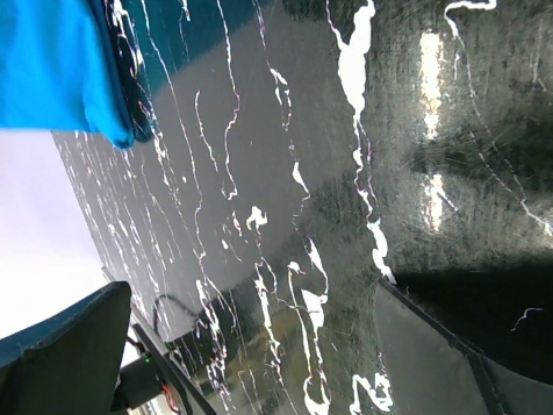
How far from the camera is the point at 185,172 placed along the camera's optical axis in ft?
0.882

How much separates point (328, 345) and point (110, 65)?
22.2 centimetres

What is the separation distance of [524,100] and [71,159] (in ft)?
2.155

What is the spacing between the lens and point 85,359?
10.5 centimetres

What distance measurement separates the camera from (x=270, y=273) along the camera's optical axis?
0.222 metres

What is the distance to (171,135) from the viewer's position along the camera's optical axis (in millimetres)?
265

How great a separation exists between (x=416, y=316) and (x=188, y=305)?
305mm

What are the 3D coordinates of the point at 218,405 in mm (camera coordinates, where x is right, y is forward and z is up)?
(-57, 440, -196)

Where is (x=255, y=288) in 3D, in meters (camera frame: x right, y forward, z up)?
(-0.012, 0.245, -0.044)

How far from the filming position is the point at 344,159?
14.4 centimetres

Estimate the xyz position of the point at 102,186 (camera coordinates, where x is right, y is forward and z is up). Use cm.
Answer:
(-20.1, 52.0, 2.4)

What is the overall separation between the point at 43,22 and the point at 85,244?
2.084ft

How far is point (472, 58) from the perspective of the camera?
9.7 centimetres

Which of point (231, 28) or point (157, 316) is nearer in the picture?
point (231, 28)

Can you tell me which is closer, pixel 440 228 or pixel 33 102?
pixel 440 228

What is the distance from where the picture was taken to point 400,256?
0.138 meters

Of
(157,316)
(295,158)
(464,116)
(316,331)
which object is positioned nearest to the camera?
(464,116)

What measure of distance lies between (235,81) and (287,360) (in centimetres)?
14.9

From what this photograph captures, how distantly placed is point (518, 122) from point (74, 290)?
2.968 ft

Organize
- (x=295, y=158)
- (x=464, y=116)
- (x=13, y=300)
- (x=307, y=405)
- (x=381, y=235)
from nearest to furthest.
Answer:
(x=464, y=116)
(x=381, y=235)
(x=295, y=158)
(x=307, y=405)
(x=13, y=300)

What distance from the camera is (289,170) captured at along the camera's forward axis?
17.2 cm

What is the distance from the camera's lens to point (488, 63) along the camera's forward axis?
95 mm

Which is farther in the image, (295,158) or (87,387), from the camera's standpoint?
(295,158)
